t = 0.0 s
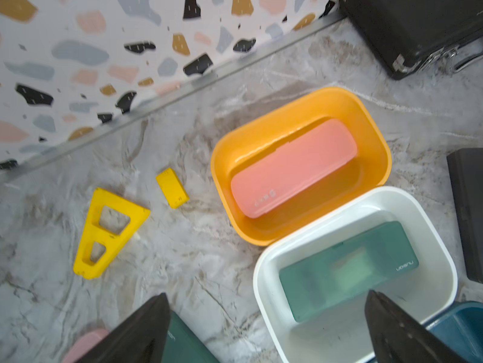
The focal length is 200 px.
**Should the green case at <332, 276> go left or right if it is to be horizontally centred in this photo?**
Left.

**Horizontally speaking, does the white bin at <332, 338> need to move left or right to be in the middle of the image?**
Left.

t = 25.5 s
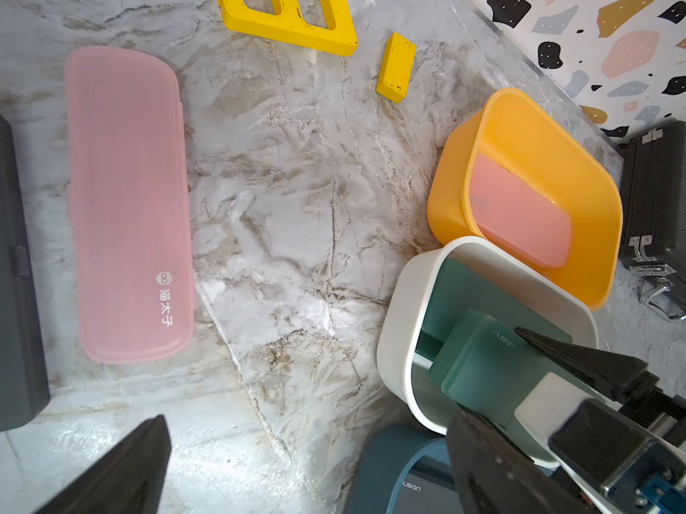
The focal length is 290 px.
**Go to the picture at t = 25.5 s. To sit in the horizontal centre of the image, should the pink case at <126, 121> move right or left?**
Right.

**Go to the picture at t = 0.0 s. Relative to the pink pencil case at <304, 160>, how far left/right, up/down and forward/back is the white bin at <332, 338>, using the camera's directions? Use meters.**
0.034 meters right, then 0.243 meters down, then 0.039 meters back.

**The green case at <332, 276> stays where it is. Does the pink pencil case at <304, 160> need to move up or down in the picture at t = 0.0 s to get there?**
Down.

